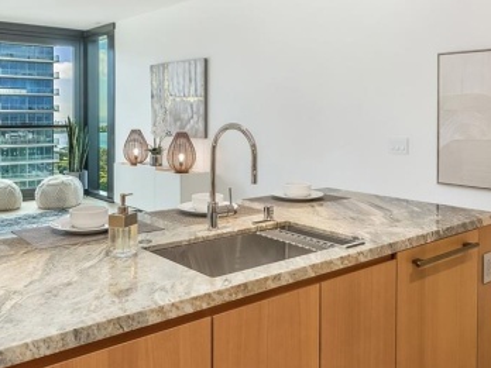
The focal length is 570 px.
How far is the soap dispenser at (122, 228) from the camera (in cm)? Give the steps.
Endpoints: (123, 192), (122, 256)
Actual size: about 19.0 cm
Size in the image = sqrt((123 - 122)^2 + (256 - 192)^2) = 64 px
Depth = focal length * actual size / size in the image = 570 * 19.0 / 64 = 169.2 cm
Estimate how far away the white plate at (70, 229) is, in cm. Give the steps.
Endpoints: (51, 222), (105, 232)
Actual size: about 18.8 cm
Size in the image = sqrt((105 - 51)^2 + (232 - 222)^2) = 55 px
Depth = focal length * actual size / size in the image = 570 * 18.8 / 55 = 194.8 cm
